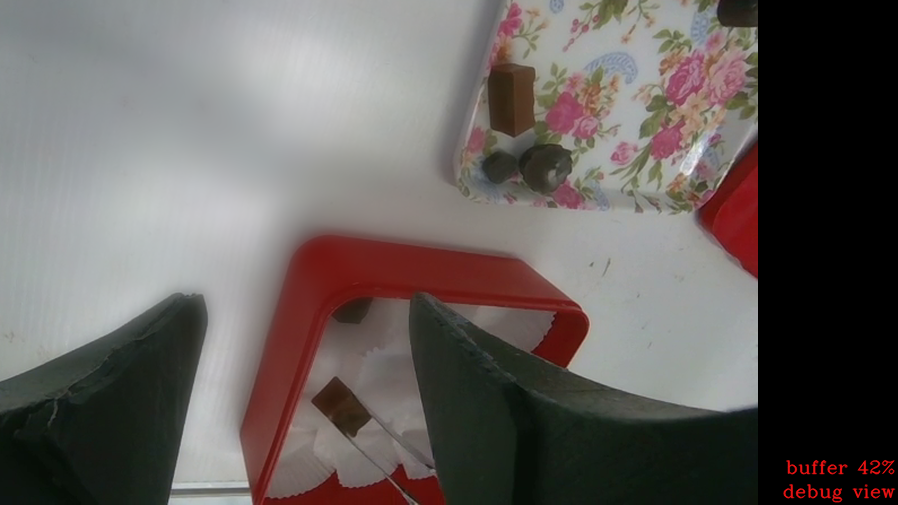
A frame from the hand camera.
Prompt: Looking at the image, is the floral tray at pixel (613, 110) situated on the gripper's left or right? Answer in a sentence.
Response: The floral tray at pixel (613, 110) is positioned to the gripper's right.

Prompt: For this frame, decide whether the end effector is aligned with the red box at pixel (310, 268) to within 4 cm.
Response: no

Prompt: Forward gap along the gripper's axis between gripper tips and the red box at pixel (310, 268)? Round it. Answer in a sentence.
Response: The along-axis distance from the fingertips to the red box at pixel (310, 268) works out to 8 cm.

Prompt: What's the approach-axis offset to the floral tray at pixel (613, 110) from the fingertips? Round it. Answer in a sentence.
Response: Measured along the approach axis, the fingertips are short of the floral tray at pixel (613, 110) by 17 cm.

